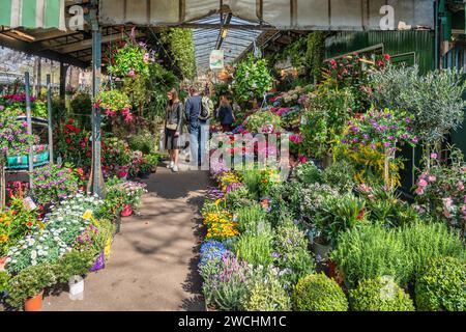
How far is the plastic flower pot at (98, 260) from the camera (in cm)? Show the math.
Opposite edges: (103, 250), (90, 271)
Real size ≈ 26.0 cm
Size in pixels = √((103 − 90)² + (271 − 250)²) = 25 px
Focal length ≈ 410 px
Depth = focal length × real size / size in pixels = 410 × 26.0 / 25 = 426.4 cm
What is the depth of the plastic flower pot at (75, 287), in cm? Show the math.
Opposite edges: (76, 275), (76, 300)
Real size ≈ 22.7 cm
Size in pixels = 300 − 275 = 25 px
Depth = focal length × real size / size in pixels = 410 × 22.7 / 25 = 372.3 cm
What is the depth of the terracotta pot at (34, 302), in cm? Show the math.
Opposite edges: (40, 292), (39, 310)
Real size ≈ 15.5 cm
Size in pixels = √((40 − 39)² + (310 − 292)²) = 18 px
Depth = focal length × real size / size in pixels = 410 × 15.5 / 18 = 353.1 cm
